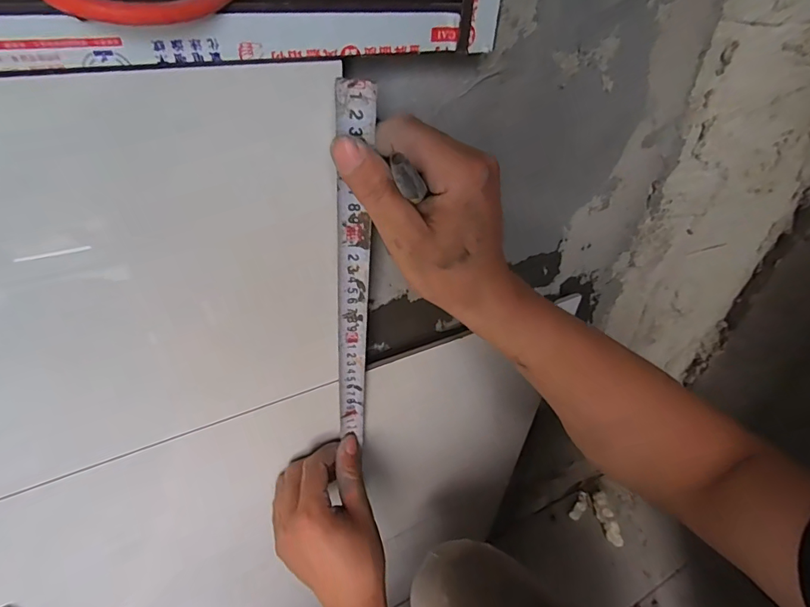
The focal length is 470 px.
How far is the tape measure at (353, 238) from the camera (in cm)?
36.1
